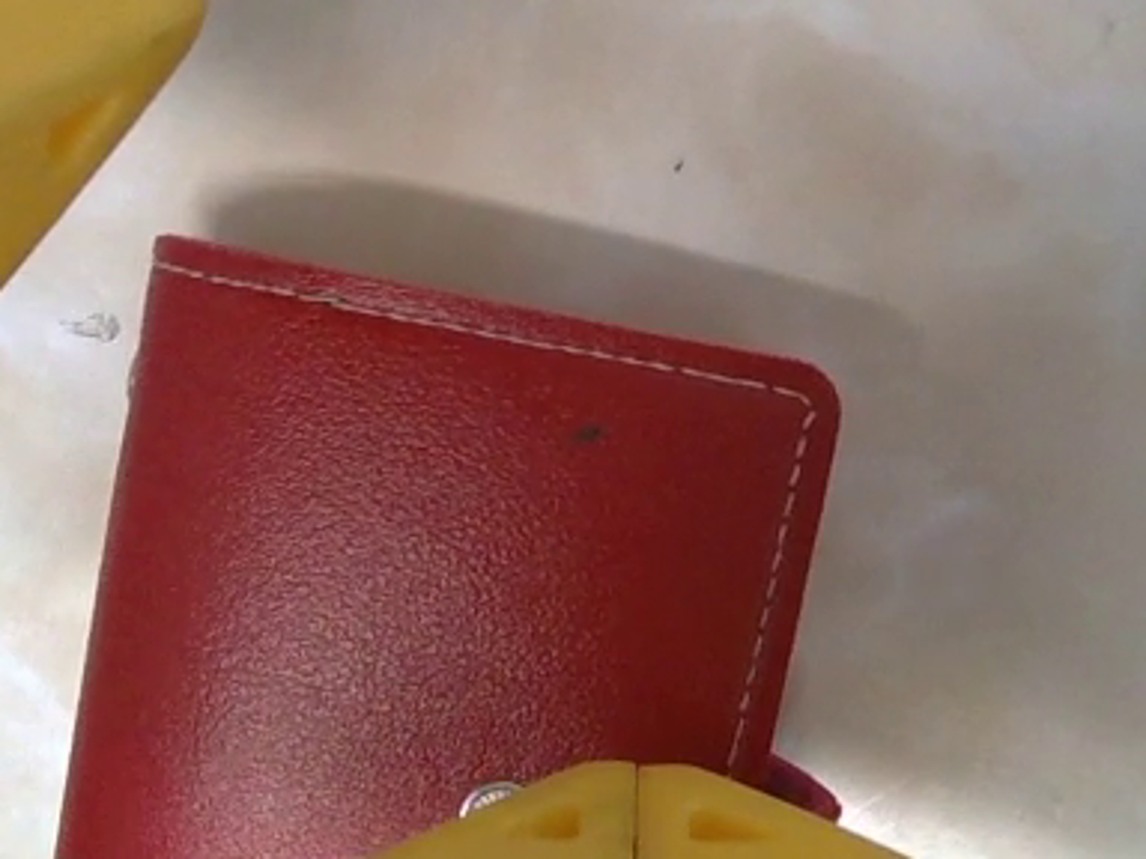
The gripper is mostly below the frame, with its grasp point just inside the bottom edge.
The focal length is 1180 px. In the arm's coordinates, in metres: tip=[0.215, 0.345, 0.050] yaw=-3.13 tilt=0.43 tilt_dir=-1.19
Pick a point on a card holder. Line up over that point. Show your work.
Card holder: pixel (458, 553)
Spot straight below the gripper: (675, 726)
Gap right in the picture ≈ -0.022 m
Gap up in the picture ≈ 0.017 m
Picture right, in the arm's axes = (cos(yaw), sin(yaw)) = (cos(-3.13), sin(-3.13)) = (-1.000, -0.012)
Picture up, in the arm's axes = (-sin(yaw), cos(yaw)) = (0.012, -1.000)
Move = gap right × picture right + gap up × picture up = -0.022 × (-1.000, -0.012) + 0.017 × (0.012, -1.000) = (0.022, -0.017) m
Target = tip + move = (0.215, 0.345) + (0.022, -0.017) = (0.237, 0.328) m
Distance to move = √(0.022² + (-0.017)²) = 0.028 m
Lined up to begin with (within 0.02 m)? 0.028 ≥ 0.02, so no
